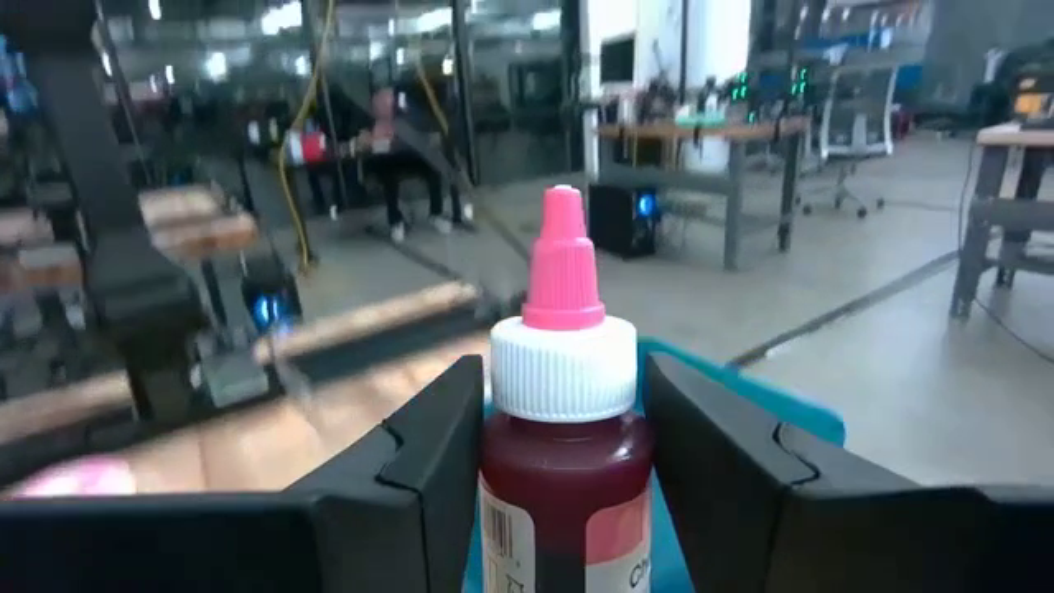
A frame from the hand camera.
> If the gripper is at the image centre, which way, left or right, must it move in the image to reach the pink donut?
Left
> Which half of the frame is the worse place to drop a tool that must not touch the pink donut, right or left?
Left
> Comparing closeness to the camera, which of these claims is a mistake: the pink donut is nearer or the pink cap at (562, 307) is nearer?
The pink donut is nearer
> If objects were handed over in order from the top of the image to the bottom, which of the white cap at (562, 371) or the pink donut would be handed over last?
The pink donut
